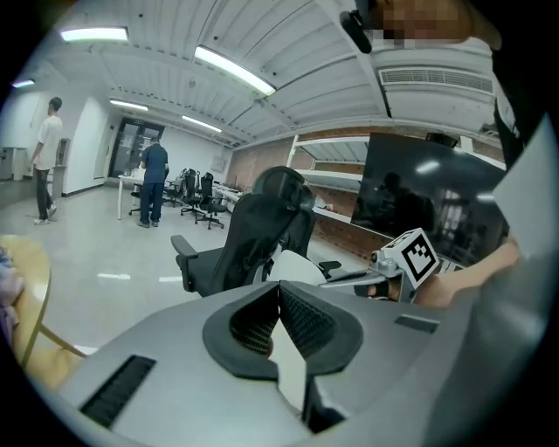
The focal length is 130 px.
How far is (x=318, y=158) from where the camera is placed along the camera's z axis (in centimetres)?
210.1

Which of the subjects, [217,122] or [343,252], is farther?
[217,122]

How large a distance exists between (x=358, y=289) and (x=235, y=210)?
15.91 inches

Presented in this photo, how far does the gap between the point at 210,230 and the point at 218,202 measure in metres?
0.83

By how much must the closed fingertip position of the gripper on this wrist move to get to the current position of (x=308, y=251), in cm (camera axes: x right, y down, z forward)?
(33.3, 29.1, 132.6)

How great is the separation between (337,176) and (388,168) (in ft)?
1.98

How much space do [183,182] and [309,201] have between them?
3.68 meters

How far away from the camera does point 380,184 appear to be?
74.5cm

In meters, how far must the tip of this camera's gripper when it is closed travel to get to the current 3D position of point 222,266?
0.56

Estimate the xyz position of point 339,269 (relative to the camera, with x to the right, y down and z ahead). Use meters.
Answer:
(0.602, 0.485, 1.193)

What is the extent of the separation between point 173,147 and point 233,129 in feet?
7.40

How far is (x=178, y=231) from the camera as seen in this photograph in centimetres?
207.0

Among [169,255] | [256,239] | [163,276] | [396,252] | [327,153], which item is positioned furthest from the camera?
[327,153]

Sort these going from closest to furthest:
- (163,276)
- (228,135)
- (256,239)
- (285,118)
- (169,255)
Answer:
(256,239), (163,276), (169,255), (285,118), (228,135)

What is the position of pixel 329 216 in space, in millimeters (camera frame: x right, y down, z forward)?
(533, -44, 1317)

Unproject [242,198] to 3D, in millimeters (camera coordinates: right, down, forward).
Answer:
(-120, -73, 429)

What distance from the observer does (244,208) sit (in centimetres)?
44.2

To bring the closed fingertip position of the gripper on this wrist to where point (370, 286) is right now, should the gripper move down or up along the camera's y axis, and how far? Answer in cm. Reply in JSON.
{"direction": "down", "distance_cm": 3.9}

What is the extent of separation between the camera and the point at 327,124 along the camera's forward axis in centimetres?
202.1

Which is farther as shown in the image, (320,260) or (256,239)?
(320,260)

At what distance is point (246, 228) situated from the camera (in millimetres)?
536

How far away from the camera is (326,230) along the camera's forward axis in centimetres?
202.8

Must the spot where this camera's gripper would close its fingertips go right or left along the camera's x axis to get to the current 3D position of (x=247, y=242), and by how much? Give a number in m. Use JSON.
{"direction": "left", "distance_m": 0.159}

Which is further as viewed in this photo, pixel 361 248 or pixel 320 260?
pixel 361 248

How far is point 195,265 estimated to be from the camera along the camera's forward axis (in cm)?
76.8

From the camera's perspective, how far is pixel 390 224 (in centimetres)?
70.8

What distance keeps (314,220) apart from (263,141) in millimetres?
3713
